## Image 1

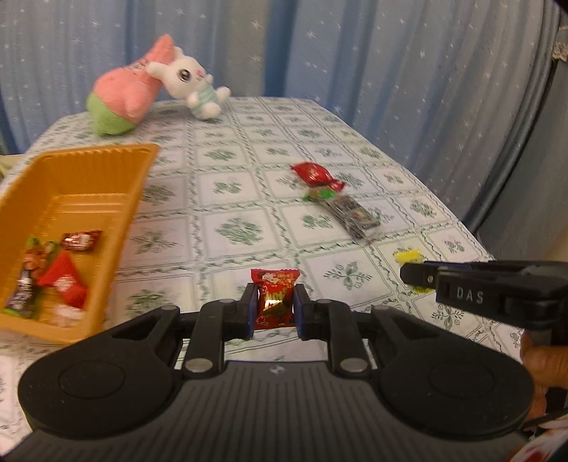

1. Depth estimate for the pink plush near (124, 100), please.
0.393 meters.
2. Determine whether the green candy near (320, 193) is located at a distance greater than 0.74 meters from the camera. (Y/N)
N.
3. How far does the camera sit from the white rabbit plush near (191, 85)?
0.475 meters.
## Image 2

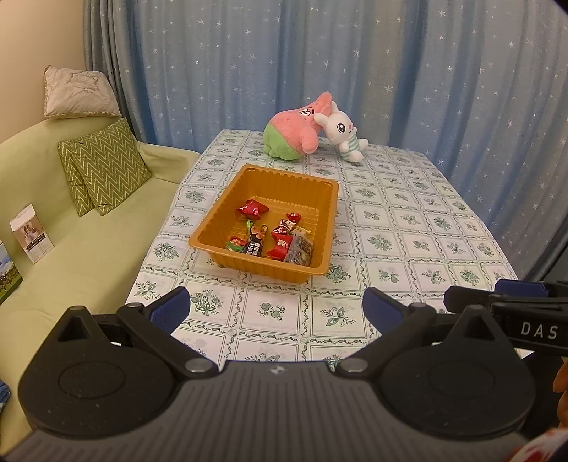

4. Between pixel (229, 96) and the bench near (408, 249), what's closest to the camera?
The bench near (408, 249).
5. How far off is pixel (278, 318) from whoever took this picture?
0.374 meters.
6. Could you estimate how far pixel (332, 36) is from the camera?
0.799 meters.
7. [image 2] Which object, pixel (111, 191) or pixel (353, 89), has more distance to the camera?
Pixel (111, 191).
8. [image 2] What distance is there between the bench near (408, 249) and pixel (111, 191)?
1.211 meters.
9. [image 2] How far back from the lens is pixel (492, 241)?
0.525 meters.
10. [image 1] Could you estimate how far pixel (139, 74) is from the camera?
0.425 meters.
